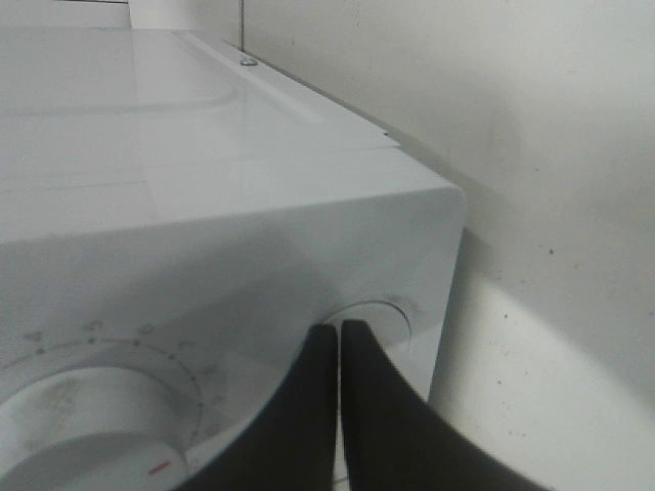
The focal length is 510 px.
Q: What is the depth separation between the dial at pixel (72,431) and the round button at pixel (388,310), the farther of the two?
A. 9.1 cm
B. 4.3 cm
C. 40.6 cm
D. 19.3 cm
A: B
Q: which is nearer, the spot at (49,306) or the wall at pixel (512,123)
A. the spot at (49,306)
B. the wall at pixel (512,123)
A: A
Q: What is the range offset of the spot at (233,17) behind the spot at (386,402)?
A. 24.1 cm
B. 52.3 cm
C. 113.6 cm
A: A
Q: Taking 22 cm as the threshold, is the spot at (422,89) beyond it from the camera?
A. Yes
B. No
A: B
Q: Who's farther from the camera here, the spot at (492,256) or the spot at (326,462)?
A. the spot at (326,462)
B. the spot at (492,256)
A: B
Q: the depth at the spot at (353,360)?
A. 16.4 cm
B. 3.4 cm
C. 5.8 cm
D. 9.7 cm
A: D
